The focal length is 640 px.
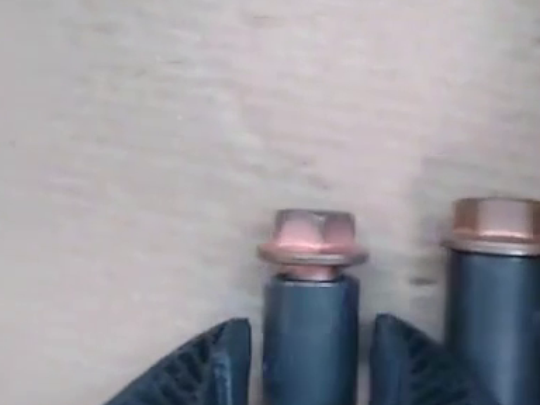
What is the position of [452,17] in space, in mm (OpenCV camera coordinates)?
(38, -38, 131)

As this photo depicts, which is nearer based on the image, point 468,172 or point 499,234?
point 499,234

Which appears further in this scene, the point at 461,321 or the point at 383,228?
the point at 383,228

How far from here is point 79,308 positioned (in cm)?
14.8

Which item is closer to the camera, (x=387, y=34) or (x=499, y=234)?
(x=499, y=234)

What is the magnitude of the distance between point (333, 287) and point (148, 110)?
62 mm

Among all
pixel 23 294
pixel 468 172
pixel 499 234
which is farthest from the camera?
pixel 23 294

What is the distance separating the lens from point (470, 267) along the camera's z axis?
4.39 inches

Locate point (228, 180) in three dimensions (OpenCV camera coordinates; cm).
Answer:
(-0.9, -0.5, 14.1)

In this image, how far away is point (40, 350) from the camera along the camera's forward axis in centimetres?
14.9

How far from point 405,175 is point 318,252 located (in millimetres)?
34

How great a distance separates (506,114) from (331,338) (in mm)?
60

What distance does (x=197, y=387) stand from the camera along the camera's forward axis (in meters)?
0.102

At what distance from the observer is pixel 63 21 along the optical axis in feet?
0.488

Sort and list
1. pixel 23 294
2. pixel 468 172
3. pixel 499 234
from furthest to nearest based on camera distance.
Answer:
pixel 23 294 > pixel 468 172 > pixel 499 234

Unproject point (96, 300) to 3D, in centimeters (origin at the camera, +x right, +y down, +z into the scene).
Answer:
(-3.9, 2.2, 14.7)

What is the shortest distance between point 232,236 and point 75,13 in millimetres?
62

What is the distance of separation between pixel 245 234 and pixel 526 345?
61 mm

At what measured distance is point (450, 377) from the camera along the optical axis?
99mm

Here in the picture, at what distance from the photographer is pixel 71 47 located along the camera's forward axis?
148 mm

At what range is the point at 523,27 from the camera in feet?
0.420

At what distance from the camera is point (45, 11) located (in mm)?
150
